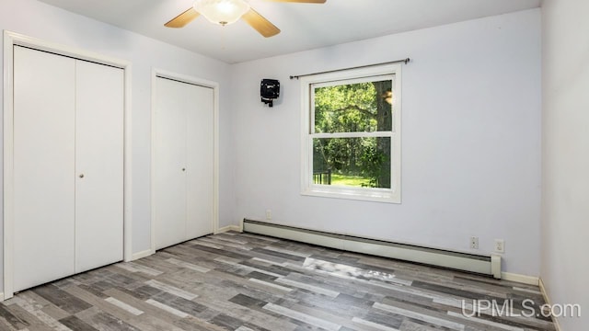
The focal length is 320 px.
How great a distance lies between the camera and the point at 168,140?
402cm

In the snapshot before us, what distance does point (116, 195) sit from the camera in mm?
3451

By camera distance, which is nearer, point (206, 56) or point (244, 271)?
point (244, 271)

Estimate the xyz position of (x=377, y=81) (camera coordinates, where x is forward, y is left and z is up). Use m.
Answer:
(3.74, -0.98, 0.99)

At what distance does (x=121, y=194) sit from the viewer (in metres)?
3.50

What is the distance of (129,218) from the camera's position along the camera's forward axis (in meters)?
3.54

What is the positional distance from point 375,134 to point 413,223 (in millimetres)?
1099

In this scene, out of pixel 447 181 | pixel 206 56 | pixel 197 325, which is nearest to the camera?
pixel 197 325

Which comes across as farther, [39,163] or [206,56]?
[206,56]

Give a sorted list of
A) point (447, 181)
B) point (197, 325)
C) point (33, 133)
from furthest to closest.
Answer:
point (447, 181), point (33, 133), point (197, 325)

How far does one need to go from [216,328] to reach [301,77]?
3.10 metres

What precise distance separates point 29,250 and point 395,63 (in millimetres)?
3972

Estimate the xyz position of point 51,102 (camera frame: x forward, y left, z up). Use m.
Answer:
(2.91, 2.21, 0.58)

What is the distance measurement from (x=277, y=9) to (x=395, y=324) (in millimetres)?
2760

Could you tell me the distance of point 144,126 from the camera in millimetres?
3682

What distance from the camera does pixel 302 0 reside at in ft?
7.02

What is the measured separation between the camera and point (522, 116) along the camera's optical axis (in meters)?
2.93

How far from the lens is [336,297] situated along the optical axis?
2.65m

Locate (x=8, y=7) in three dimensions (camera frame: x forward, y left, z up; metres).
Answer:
(2.60, 2.33, 1.29)

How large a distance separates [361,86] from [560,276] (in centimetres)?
263

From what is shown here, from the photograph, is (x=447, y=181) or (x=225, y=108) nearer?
(x=447, y=181)

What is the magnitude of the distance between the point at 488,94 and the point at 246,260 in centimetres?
302

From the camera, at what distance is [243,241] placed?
4297 mm
